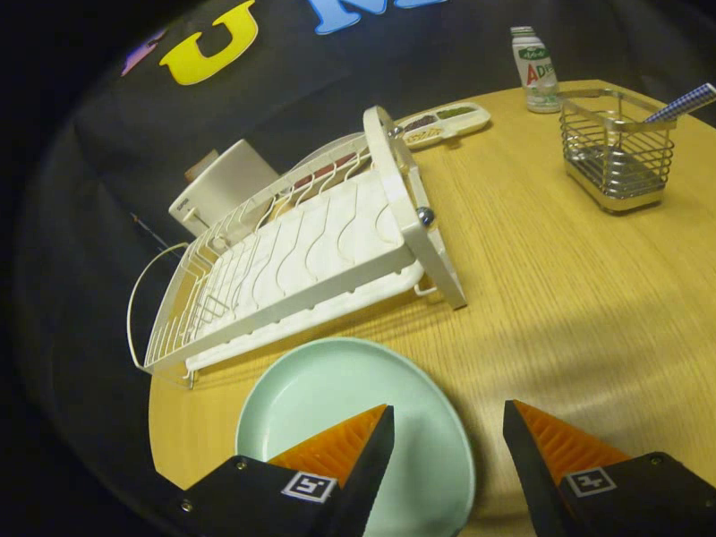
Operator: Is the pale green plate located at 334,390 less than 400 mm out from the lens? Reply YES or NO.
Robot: YES
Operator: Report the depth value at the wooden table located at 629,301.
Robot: 123 mm
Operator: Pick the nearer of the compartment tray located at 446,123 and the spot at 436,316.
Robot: the spot at 436,316
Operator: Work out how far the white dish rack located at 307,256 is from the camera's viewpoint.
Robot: 356 mm
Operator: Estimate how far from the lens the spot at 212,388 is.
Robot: 313 mm
